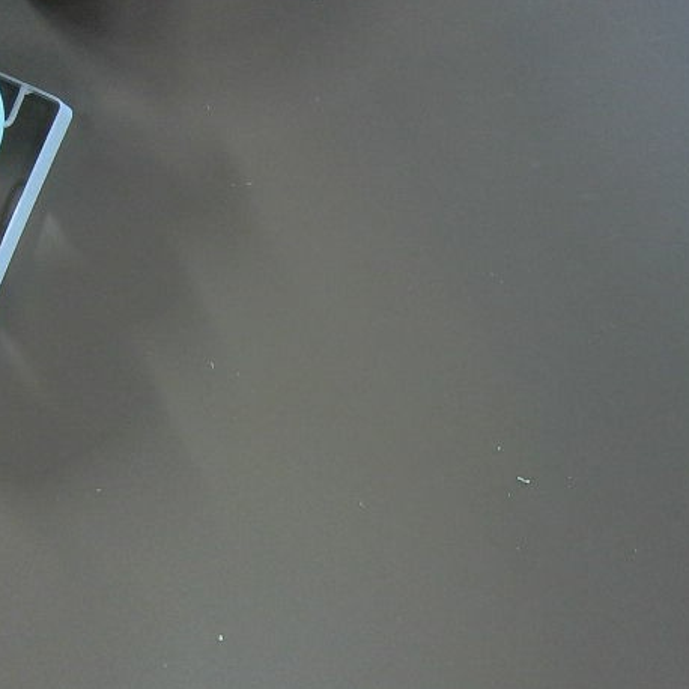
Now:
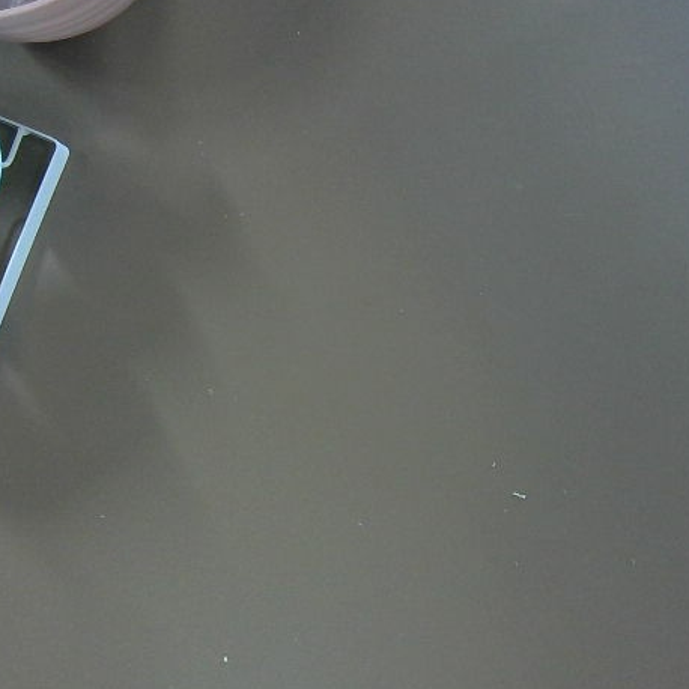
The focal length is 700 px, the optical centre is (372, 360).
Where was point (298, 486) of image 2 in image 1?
[300, 465]
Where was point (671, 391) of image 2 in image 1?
[681, 380]
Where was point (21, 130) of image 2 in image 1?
[24, 88]
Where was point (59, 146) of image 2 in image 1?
[62, 107]
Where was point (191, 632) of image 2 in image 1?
[187, 609]
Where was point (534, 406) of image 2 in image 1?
[543, 391]
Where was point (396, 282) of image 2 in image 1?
[406, 259]
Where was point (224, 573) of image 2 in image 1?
[222, 551]
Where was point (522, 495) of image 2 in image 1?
[526, 480]
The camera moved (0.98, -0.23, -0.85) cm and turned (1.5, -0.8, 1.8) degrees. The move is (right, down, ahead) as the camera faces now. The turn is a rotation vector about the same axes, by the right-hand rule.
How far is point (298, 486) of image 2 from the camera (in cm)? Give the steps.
Match in image 1: (300, 465)
Lens distortion: small
With the camera's turn undone = (300, 465) rotated by (-1.5, 0.8, -1.8) degrees = (313, 486)
Disparity in x = 313 - 298 = 15 px
Pixels from centre = 313 - 372 = -59 px
Depth = (focal length * move right - pixels from centre * move ahead) / disparity = (700 * 0.98 - (-59) * (-0.85)) / 15 = (686 - 50.15) / 15 = 635.85 / 15 = 42.4 cm
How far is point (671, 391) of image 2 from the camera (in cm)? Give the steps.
Match in image 1: (681, 380)
Lens distortion: small
With the camera's turn undone = (681, 380) rotated by (-1.5, 0.8, -1.8) degrees = (694, 389)
Disparity in x = 694 - 671 = 23 px
Pixels from centre = 694 - 372 = 322 px
Depth = (focal length * move right - pixels from centre * move ahead) / disparity = (700 * 0.98 - 322 * (-0.85)) / 23 = (686 - (-273.7)) / 23 = 959.7 / 23 = 41.7 cm
